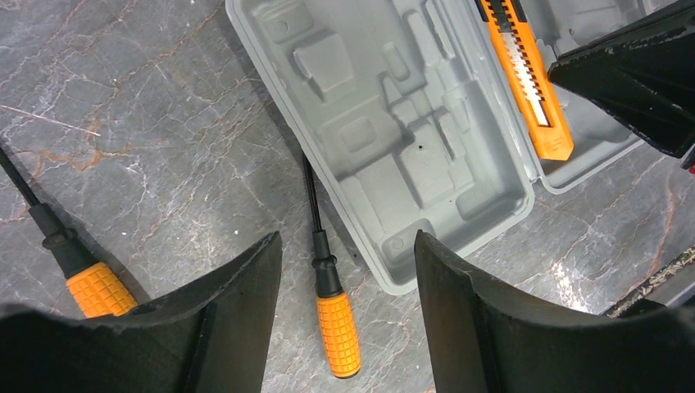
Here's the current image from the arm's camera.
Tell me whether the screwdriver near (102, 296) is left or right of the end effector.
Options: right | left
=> left
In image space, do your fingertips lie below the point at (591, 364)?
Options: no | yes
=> no
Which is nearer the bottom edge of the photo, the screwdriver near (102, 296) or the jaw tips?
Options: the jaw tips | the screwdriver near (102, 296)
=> the screwdriver near (102, 296)
